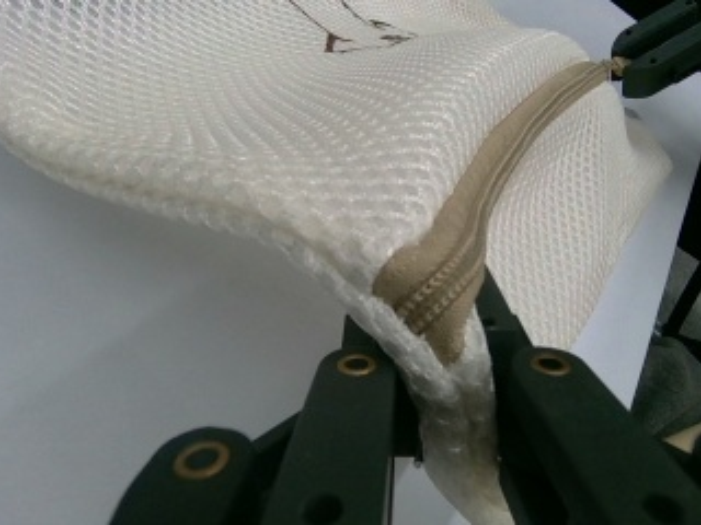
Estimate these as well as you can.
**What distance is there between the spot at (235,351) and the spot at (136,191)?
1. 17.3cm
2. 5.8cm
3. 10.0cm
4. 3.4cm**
2

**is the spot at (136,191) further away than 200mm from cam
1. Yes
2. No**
2

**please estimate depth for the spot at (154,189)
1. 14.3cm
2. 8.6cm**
2

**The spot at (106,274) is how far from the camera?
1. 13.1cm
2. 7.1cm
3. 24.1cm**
1

